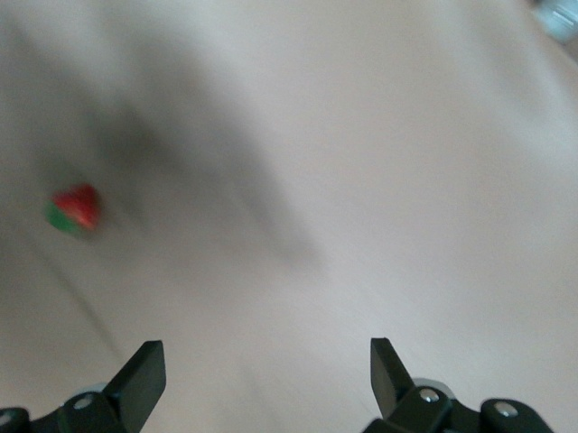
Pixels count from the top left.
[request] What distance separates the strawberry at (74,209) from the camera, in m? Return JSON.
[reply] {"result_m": 0.262}
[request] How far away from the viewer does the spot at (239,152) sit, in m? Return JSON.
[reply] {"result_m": 0.272}
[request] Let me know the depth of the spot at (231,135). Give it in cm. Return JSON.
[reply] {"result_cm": 27.2}
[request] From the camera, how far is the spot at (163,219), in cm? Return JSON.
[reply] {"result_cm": 27.1}
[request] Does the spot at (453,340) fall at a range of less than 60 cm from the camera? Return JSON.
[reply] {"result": true}
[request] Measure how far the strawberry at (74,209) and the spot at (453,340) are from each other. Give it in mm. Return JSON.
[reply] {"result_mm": 313}
